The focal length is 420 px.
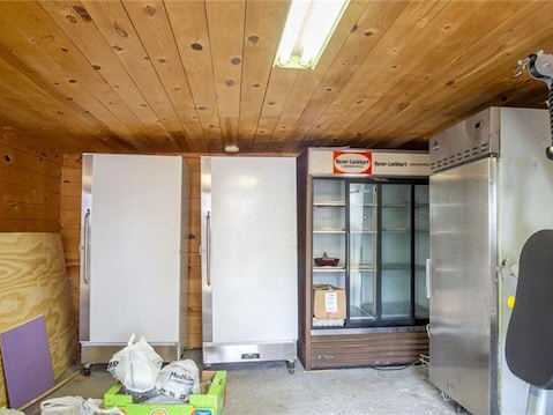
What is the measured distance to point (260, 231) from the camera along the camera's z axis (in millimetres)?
3735

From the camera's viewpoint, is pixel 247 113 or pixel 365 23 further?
pixel 247 113

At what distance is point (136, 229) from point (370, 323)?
217 centimetres

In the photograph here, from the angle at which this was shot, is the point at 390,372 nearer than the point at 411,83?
No

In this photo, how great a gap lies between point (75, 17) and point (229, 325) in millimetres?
2709

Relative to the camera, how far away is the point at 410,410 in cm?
282

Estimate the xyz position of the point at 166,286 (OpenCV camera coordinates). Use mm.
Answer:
(-921, 666, 3690)

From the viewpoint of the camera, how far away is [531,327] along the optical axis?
149 centimetres

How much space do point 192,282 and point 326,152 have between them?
6.27ft

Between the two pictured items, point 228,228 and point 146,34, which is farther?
point 228,228

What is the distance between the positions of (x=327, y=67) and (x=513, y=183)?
3.94 ft

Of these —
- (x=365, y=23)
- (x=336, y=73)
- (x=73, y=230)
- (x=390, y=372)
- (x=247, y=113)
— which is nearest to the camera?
(x=365, y=23)

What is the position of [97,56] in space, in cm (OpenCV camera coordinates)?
(-79, -67, 196)

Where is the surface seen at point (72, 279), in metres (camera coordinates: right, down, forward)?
(-1.94, 0.69, 4.25)

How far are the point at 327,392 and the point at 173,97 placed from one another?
2.34 metres

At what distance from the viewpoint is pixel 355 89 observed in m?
2.37

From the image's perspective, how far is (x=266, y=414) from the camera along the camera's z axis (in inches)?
113

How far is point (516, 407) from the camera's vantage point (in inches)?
86.9

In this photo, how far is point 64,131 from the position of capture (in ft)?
11.4

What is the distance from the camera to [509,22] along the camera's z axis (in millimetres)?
1525

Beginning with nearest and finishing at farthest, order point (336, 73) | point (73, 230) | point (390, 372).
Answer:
point (336, 73) < point (390, 372) < point (73, 230)

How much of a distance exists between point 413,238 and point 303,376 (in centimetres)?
155

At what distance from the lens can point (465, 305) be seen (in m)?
2.49
